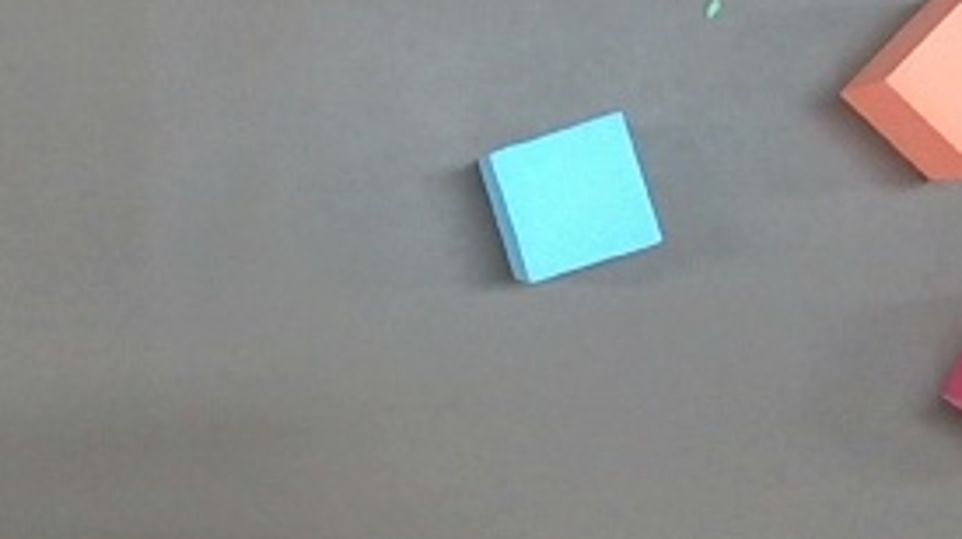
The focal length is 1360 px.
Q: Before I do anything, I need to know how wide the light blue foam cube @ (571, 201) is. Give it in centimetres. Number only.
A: 6.4
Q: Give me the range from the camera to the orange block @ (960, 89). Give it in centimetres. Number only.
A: 56.4
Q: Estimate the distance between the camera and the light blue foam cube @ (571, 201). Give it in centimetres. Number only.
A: 56.7
